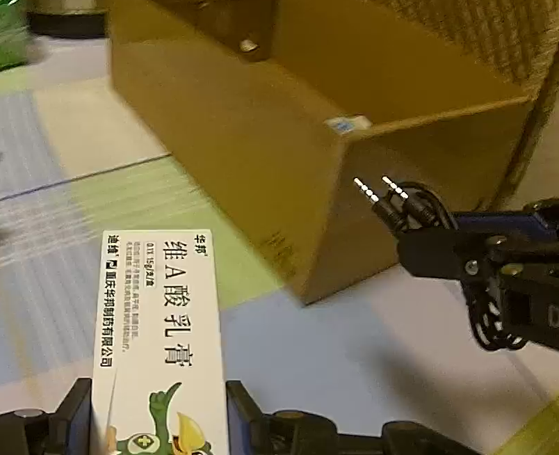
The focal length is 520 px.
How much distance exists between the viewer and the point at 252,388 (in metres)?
0.288

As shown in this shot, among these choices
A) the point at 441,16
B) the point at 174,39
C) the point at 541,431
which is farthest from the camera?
the point at 441,16

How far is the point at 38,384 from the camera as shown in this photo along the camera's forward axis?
25.9 centimetres

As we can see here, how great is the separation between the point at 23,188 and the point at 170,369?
308mm

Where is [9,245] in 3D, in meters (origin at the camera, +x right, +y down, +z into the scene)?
(-0.190, 0.011, 0.335)

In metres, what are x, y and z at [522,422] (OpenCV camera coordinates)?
(0.168, 0.122, 0.303)

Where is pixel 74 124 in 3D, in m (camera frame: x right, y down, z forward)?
(-0.192, -0.102, 0.463)

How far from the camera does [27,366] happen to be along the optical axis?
26.6 cm

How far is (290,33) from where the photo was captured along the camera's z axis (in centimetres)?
58.2

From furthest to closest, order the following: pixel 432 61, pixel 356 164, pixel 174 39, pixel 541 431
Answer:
pixel 432 61
pixel 174 39
pixel 541 431
pixel 356 164

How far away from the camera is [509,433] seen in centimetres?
29.5

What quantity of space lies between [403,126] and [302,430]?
0.706ft

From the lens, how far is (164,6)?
492 mm

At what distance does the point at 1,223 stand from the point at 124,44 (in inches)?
8.22

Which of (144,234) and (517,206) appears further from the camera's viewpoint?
(517,206)

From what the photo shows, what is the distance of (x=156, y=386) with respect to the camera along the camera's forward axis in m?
0.134

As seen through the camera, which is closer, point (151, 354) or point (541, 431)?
point (151, 354)

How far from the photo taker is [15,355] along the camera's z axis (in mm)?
270

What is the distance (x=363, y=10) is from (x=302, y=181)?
0.272 meters

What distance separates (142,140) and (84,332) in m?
0.217

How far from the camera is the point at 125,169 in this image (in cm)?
42.3

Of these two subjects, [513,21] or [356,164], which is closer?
[356,164]

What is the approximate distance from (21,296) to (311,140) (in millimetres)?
205
